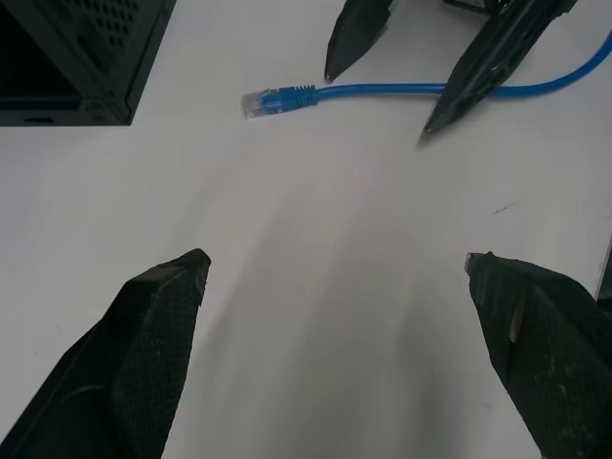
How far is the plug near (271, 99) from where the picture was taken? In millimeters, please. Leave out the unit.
203

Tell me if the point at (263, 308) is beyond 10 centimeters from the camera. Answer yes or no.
yes

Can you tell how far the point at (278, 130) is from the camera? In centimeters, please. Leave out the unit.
19.7

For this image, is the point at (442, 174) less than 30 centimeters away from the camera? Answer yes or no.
yes

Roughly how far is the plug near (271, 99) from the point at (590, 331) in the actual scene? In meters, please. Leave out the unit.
0.178

